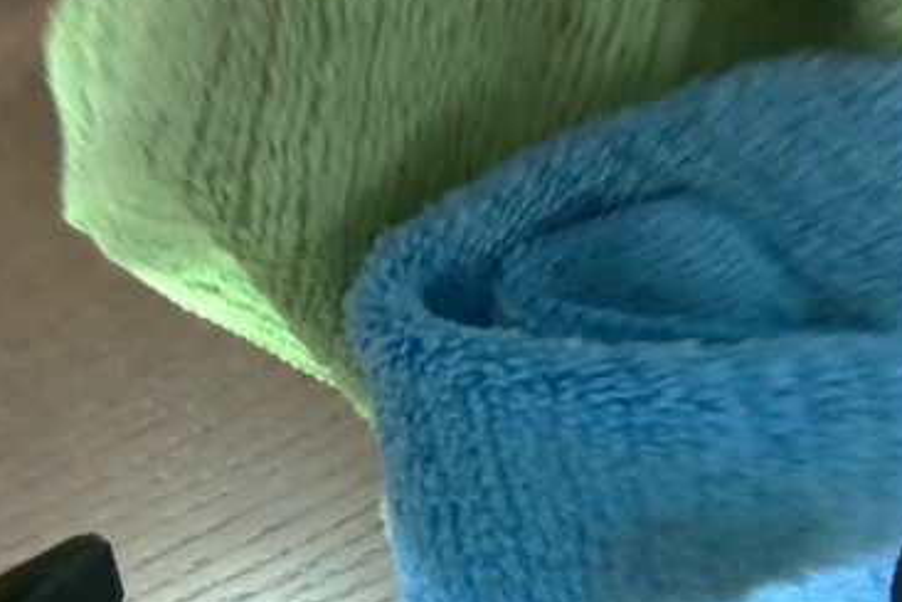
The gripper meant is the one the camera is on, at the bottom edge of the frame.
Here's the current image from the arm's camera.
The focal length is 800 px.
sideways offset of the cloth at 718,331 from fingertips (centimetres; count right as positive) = 3.0
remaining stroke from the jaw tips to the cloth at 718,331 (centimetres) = 2.5
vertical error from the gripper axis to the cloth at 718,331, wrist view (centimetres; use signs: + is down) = -2.3
